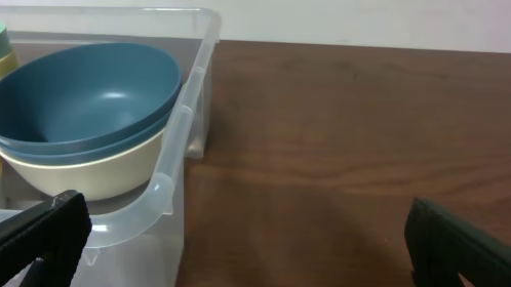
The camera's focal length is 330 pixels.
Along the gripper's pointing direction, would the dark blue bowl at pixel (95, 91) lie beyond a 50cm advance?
No
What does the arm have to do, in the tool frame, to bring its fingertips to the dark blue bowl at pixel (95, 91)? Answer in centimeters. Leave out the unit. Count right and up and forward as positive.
-16.1, -7.0, 26.1
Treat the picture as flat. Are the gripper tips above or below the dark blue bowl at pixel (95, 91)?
Below
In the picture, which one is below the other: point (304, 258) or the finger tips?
Point (304, 258)
